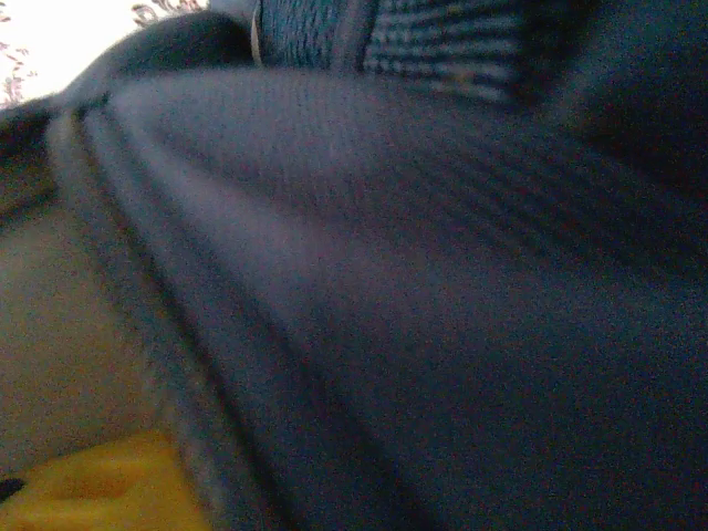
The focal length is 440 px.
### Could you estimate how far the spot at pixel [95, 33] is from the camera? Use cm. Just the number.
26.9

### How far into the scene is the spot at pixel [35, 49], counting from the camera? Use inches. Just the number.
10.5

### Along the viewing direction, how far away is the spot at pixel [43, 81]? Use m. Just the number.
0.280

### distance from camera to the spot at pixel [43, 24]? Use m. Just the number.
0.257

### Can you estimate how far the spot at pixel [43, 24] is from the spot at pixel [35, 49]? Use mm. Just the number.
17

